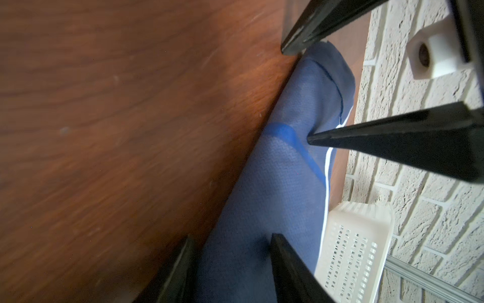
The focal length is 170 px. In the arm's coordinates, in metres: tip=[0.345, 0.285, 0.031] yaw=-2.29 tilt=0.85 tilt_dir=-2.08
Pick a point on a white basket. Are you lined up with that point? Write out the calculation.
White basket: pixel (355, 245)
Spot straight below the gripper: (237, 247)
Gap right in the image ≈ 0.297 m
Gap up in the image ≈ -0.185 m
Image right, in the arm's axes = (cos(yaw), sin(yaw)) = (cos(-2.29), sin(-2.29)) = (-0.659, -0.752)
Image up, in the arm's axes = (-sin(yaw), cos(yaw)) = (0.752, -0.659)
Move = gap right × image right + gap up × image up = 0.297 × (-0.659, -0.752) + (-0.185) × (0.752, -0.659) = (-0.335, -0.101) m
New position = tip + move = (0.345, 0.285) + (-0.335, -0.101) = (0.010, 0.184) m
Length of the move = √((-0.335)² + (-0.101)²) = 0.350 m
Lined up (within 0.02 m)? 0.350 ≥ 0.02, so no
